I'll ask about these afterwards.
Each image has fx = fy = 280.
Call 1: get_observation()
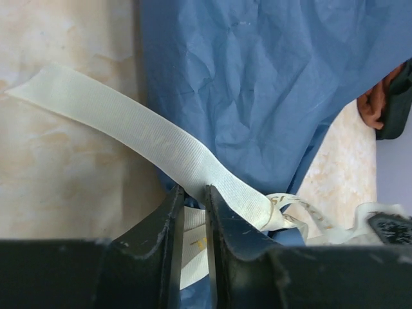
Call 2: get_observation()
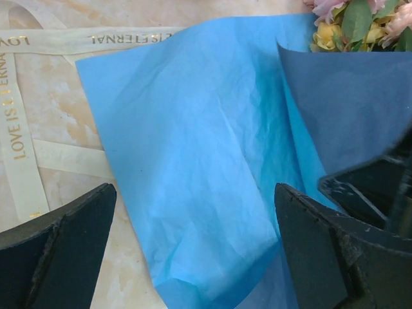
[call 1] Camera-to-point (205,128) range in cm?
16.6
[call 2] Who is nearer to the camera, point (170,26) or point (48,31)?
point (48,31)
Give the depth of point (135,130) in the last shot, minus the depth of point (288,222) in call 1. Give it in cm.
8.1
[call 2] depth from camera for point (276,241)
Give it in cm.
29.7
